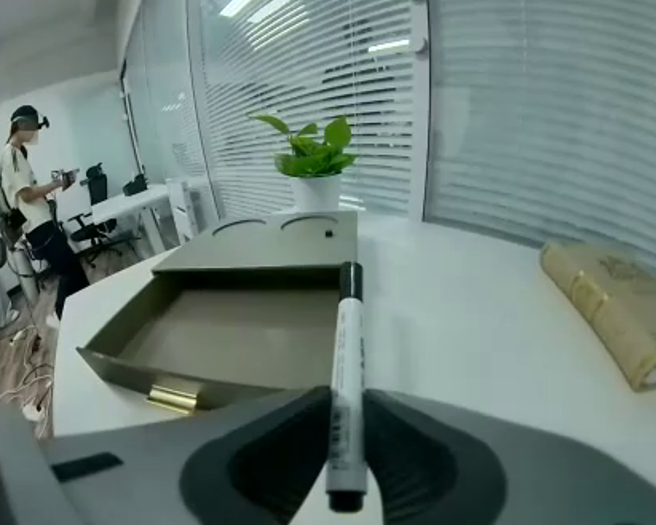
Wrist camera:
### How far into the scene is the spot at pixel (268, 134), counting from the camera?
729 millimetres

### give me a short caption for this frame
Gripper holding a marker near an open box

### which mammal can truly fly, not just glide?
The bat

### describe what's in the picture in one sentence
A gripper holds a marker over a white table with an open box, a potted plant and a thick book-like object, while a person in a cap stands in the office behind.

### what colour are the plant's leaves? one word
Green

